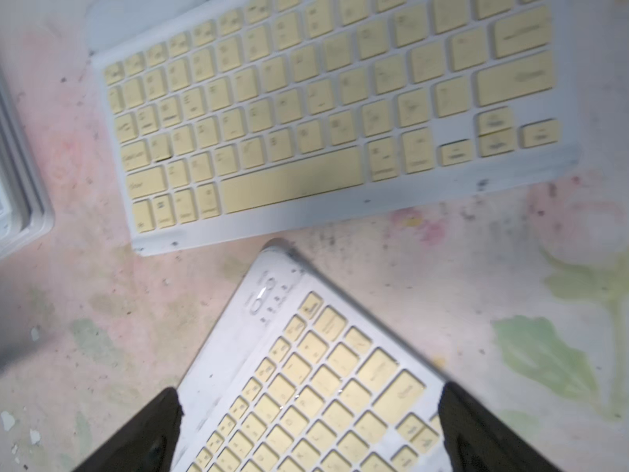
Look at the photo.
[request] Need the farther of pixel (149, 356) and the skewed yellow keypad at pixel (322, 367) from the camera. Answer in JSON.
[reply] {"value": "pixel (149, 356)"}
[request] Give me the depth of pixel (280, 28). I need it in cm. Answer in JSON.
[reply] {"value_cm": 14.7}
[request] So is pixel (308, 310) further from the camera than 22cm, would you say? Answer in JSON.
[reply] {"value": false}
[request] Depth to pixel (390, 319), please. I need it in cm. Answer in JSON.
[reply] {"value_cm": 14.9}
